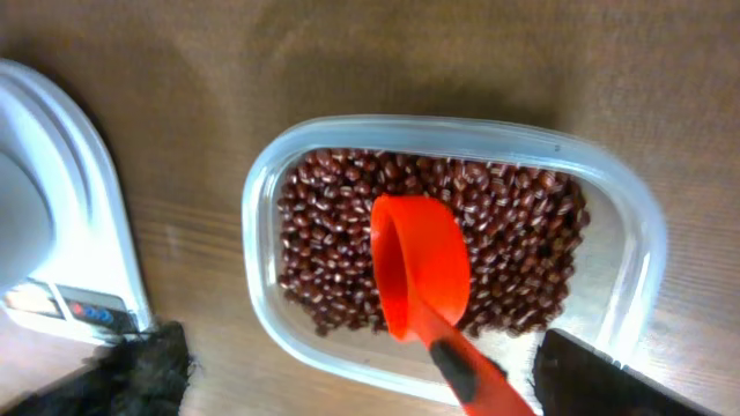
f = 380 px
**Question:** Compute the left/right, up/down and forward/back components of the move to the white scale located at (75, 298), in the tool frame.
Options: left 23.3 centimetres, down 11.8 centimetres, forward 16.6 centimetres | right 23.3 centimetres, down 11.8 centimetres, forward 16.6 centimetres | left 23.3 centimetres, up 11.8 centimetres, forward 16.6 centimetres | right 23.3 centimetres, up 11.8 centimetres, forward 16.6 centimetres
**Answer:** left 23.3 centimetres, down 11.8 centimetres, forward 16.6 centimetres

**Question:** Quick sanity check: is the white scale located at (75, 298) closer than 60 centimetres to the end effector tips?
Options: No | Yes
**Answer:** Yes

